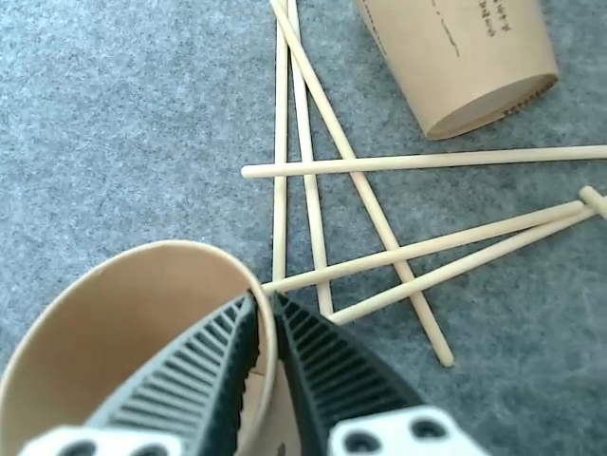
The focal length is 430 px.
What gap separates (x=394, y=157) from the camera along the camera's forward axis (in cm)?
16.2

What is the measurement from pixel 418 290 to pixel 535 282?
0.04 meters

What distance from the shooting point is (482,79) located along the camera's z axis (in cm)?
13.0

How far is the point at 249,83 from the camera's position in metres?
0.17

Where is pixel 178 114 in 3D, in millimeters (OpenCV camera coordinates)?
(-47, -44, 173)

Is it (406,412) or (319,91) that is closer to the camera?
(406,412)

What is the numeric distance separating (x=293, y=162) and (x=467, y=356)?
9.4 centimetres

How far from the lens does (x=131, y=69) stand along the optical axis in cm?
17.5

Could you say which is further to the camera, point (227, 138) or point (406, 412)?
point (227, 138)

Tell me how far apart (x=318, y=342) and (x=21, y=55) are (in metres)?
0.17

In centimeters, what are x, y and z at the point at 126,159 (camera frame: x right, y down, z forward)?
(-6.7, -2.6, 17.2)

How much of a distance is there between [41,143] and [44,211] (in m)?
0.03

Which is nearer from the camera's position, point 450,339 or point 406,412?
point 406,412

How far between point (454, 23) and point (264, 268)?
0.338 feet

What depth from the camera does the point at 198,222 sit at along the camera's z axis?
16.7 centimetres

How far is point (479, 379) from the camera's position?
0.492 ft

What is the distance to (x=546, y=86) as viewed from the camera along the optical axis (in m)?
0.15

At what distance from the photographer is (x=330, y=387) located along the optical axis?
3.49 inches

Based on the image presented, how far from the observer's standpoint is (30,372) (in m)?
0.12

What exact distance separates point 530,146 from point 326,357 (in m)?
0.12

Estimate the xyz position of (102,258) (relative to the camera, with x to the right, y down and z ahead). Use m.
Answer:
(-0.075, 0.013, 0.169)
